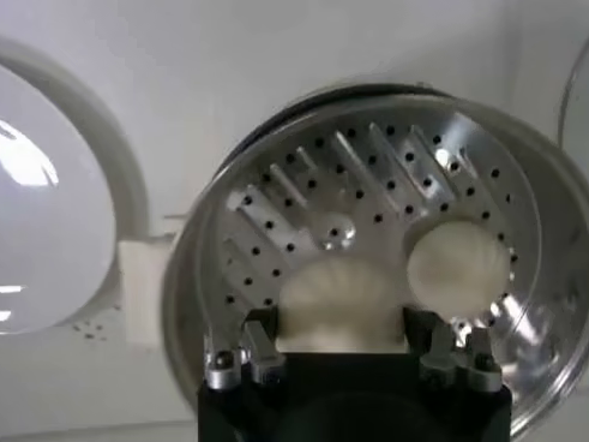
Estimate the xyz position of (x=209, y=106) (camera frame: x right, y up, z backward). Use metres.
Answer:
(-0.087, 0.117, -0.416)

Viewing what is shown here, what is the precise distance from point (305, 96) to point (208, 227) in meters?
0.188

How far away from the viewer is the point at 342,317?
0.757 feet

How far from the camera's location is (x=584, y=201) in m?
0.228

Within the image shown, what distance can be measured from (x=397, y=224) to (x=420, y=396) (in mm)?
181

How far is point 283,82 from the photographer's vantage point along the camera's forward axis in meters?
0.408

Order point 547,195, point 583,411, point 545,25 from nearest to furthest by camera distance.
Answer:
point 547,195 → point 545,25 → point 583,411

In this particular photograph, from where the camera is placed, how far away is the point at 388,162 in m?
0.291

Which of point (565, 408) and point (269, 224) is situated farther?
point (565, 408)

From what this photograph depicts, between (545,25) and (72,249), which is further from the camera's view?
(72,249)

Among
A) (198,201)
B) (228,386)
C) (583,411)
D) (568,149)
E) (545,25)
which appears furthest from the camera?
(583,411)

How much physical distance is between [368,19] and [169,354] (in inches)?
13.66

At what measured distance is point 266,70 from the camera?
404 millimetres

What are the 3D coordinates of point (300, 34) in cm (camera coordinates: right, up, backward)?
(0.6, 18.3, -39.3)

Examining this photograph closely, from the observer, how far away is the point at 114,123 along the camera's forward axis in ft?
1.385

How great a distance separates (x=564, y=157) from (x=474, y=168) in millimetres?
76

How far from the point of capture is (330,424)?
0.408 ft

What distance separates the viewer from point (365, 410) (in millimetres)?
130

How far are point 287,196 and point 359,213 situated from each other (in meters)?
0.057

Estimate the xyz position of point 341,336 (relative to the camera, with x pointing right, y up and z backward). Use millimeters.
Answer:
(27, -67, -228)

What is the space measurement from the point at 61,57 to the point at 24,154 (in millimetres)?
108

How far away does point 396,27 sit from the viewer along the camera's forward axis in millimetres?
391

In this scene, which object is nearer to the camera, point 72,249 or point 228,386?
point 228,386
